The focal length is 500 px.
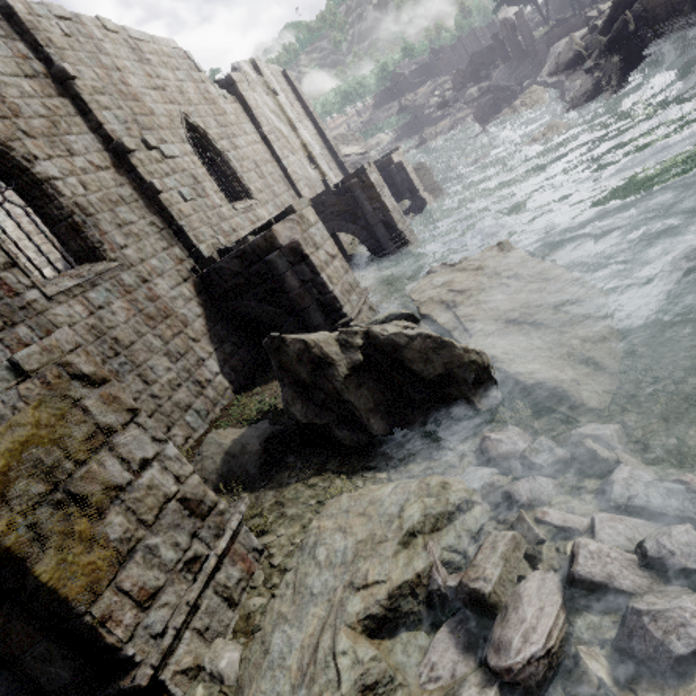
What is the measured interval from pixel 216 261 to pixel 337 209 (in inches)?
387

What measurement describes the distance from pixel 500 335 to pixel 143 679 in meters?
7.58

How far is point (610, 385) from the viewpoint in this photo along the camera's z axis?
24.1ft

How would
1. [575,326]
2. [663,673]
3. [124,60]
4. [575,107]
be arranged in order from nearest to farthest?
[663,673]
[575,326]
[124,60]
[575,107]

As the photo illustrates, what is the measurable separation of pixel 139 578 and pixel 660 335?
842cm

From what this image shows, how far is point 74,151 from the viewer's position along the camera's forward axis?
11.7 m

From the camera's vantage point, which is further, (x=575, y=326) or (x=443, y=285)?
(x=443, y=285)

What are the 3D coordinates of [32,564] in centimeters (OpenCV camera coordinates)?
(-271, 189, 469)

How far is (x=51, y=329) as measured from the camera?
924 centimetres

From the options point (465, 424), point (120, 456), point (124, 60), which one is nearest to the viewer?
point (120, 456)

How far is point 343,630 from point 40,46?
13.4m

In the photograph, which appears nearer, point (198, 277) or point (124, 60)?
point (198, 277)

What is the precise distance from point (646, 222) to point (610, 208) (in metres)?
2.43

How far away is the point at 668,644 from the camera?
358 centimetres

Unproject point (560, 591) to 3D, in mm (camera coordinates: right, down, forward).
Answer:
(2018, 2310, 4490)

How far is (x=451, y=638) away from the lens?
188 inches

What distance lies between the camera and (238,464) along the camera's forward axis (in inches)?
347

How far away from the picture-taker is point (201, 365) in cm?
1193

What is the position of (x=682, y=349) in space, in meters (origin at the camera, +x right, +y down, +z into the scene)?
(5.41, 0.02, 7.52)

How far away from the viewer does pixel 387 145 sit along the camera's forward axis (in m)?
77.0

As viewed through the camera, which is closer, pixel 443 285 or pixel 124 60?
pixel 443 285

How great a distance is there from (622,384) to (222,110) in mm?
17649

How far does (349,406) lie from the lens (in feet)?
27.1
